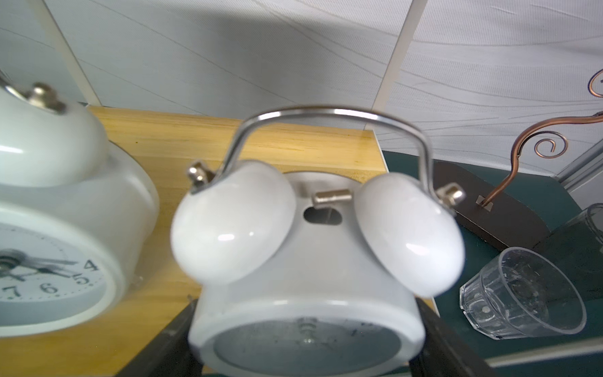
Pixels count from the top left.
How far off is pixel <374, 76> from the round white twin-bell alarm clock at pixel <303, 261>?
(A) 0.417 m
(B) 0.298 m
A
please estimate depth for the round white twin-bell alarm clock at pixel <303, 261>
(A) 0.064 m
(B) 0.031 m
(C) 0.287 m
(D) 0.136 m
A
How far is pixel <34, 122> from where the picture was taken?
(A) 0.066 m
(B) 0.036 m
A
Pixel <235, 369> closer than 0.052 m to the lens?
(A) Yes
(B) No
B
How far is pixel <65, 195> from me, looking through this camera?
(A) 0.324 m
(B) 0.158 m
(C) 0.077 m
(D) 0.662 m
C
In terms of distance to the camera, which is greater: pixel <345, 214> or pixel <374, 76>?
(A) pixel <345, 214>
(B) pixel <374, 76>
B
